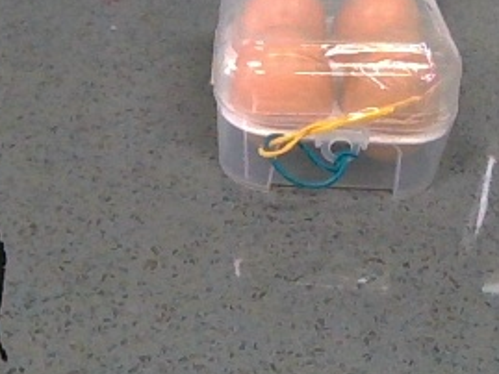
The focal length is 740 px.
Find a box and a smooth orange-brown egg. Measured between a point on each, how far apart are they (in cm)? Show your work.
Box: at (336, 73), depth ≈ 28.7 cm
Smooth orange-brown egg: at (282, 78), depth ≈ 28.4 cm
Gap across the image ≈ 2.1 cm
Depth gap = 28.7 − 28.4 = 0.3 cm
Total distance = √(gap across the image² + depth gap²) = √(2.1² + 0.3²) = 2.1 cm
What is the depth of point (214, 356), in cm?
23.6
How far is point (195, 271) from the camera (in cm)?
26.7
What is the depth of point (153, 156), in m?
0.321
